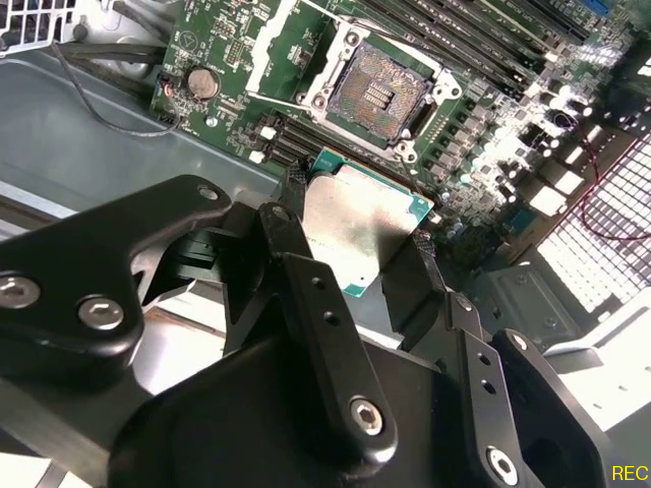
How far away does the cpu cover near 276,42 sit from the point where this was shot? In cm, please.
~26.9 centimetres.
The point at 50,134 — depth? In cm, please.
~22.5 centimetres.
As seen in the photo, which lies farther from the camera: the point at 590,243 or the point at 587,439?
The point at 590,243.
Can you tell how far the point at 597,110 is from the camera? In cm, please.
~28.8 centimetres.
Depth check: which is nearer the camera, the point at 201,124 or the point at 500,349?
The point at 500,349.
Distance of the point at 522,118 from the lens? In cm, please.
~29.6 centimetres.
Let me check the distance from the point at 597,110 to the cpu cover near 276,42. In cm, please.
~23.4 centimetres.
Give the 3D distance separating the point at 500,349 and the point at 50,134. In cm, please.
~25.0 centimetres.
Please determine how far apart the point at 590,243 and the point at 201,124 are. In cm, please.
~28.8 centimetres.
